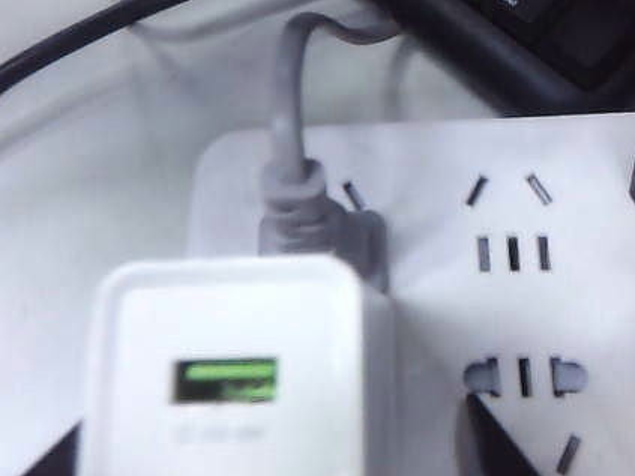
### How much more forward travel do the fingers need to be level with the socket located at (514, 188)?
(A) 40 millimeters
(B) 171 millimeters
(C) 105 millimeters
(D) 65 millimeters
D

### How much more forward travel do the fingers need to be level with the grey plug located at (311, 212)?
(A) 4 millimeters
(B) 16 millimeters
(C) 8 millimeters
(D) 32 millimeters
D

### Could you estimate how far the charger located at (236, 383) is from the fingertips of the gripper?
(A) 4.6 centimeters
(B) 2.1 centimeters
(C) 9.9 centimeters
B

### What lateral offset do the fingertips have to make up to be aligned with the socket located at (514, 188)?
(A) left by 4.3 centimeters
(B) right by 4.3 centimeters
B

